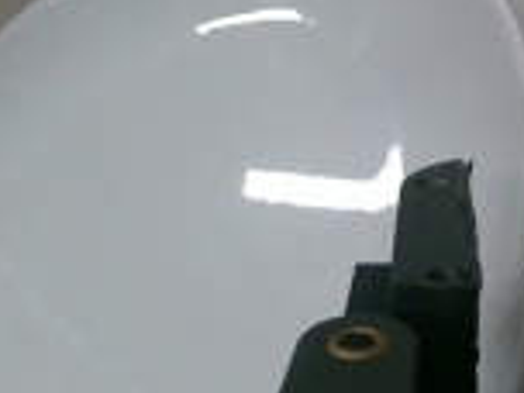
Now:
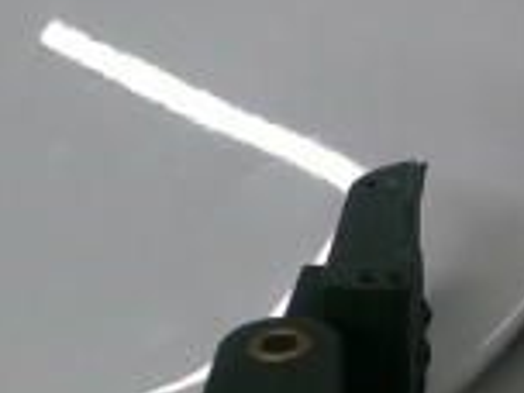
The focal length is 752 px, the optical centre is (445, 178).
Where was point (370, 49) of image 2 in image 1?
[221, 202]
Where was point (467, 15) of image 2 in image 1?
[283, 154]
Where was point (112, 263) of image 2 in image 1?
out of view
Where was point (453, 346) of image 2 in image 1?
out of view
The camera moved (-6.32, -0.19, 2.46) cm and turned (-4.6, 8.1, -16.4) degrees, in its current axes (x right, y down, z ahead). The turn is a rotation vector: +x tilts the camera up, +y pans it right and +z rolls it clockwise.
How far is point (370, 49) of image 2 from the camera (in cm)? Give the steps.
In image 1: (221, 202)
Lens distortion: small
Corrected for the turn = (221, 202) rotated by (4.6, -8.1, 16.4) degrees = (111, 58)
Shift in x = 111 - 370 = -259 px
Pixels from centre = 111 - 445 = -334 px
Depth = (focal length * move right - pixels from centre * move ahead) / shift = (752 * (-6.32) - (-334) * 2.46) / (-259) = (-4752.64 - (-821.64)) / (-259) = -3931 / (-259) = 15.2 cm
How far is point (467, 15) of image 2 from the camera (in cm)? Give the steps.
In image 1: (283, 154)
Lens distortion: small
Corrected for the turn = (283, 154) rotated by (4.6, -8.1, 16.4) degrees = (190, 29)
Shift in x = 190 - 467 = -277 px
Pixels from centre = 190 - 445 = -255 px
Depth = (focal length * move right - pixels from centre * move ahead) / shift = (752 * (-6.32) - (-255) * 2.46) / (-277) = (-4752.64 - (-627.3)) / (-277) = -4125.34 / (-277) = 14.9 cm
